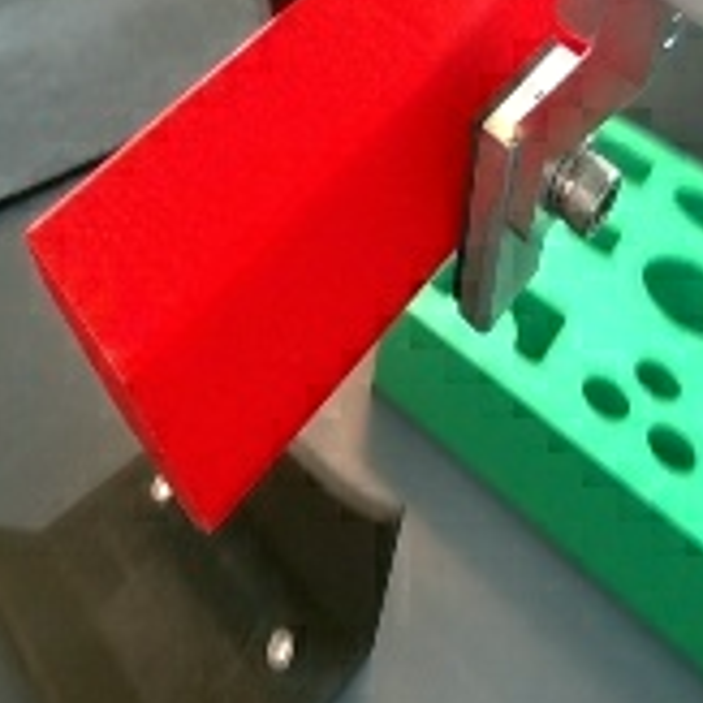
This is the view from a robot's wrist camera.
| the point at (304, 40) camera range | 12.2 cm |
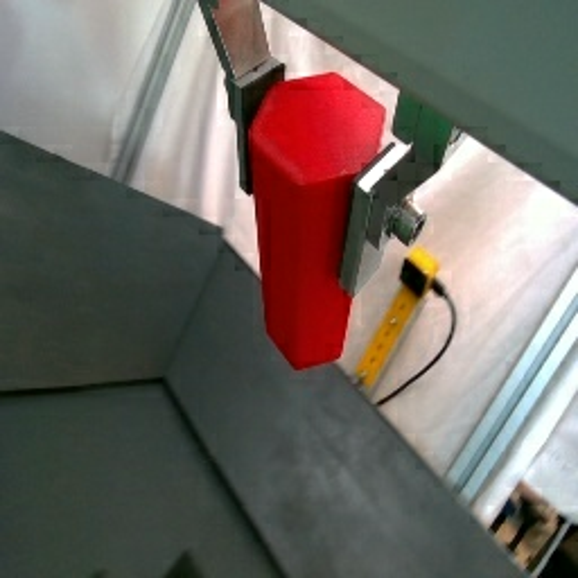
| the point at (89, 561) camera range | 29.8 cm |
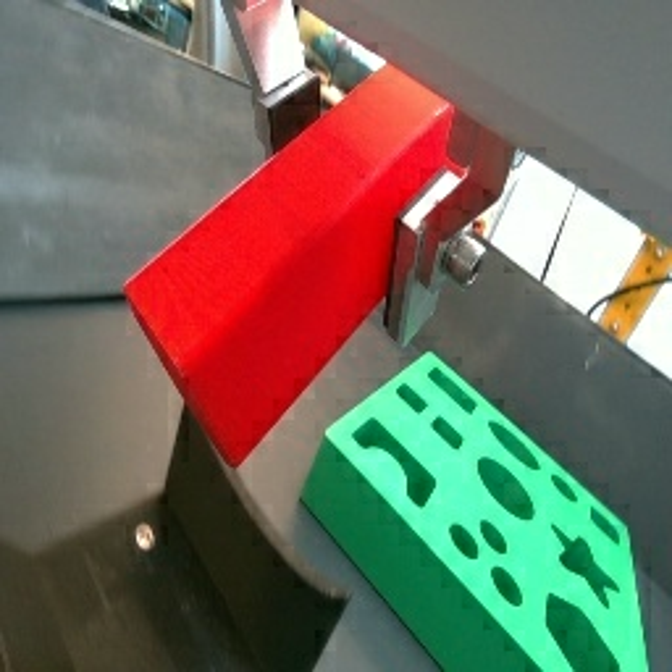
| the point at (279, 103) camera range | 13.4 cm |
